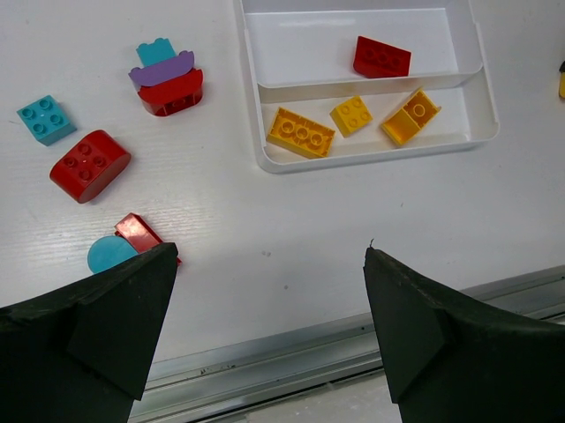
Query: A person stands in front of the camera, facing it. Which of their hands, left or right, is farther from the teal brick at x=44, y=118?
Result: left
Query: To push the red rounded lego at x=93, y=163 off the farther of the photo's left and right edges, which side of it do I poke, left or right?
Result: left
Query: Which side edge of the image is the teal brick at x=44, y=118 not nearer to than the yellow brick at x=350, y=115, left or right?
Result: right
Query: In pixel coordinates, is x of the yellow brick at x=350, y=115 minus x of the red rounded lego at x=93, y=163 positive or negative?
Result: positive
